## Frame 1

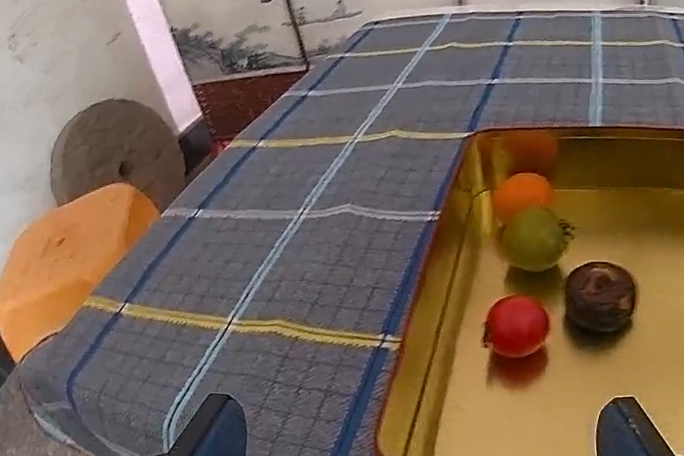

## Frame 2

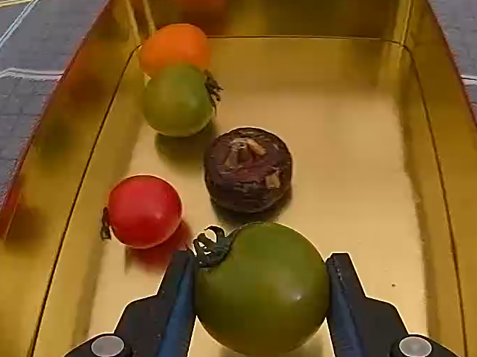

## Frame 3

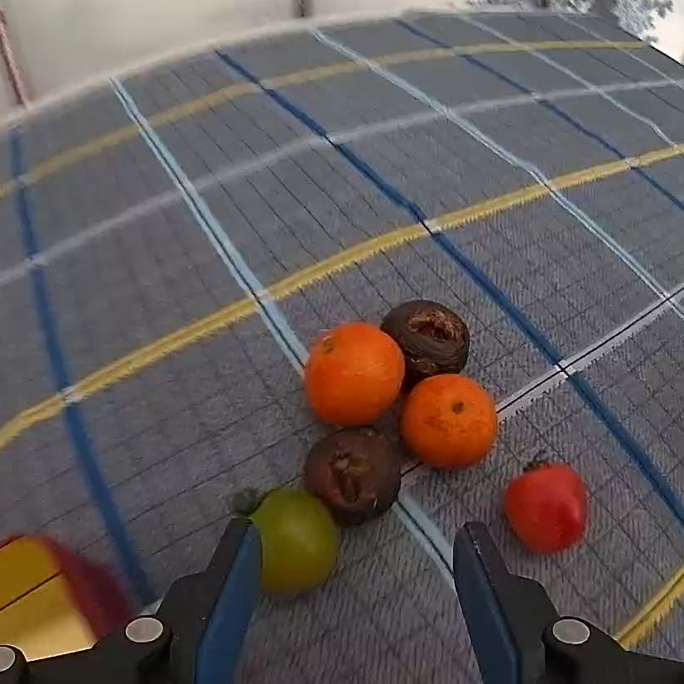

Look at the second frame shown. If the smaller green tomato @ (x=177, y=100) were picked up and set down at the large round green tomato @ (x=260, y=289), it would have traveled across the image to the right.
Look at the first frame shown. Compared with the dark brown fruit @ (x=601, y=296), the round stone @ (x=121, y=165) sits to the left in the photo.
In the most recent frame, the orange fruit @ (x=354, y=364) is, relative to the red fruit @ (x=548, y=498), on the left.
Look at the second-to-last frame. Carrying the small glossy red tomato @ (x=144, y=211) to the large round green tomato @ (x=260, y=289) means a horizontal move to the right in the frame.
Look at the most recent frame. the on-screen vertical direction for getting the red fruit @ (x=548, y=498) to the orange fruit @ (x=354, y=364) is up
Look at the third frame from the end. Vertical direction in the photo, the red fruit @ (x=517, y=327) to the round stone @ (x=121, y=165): up.
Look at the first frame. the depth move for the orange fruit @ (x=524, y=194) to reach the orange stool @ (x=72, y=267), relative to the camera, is farther
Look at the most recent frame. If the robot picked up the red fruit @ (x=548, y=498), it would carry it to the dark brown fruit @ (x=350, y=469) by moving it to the left in the frame.
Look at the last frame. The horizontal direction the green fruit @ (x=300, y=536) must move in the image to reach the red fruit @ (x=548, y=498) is right.
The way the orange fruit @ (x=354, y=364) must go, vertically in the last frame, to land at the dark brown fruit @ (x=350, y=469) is down.
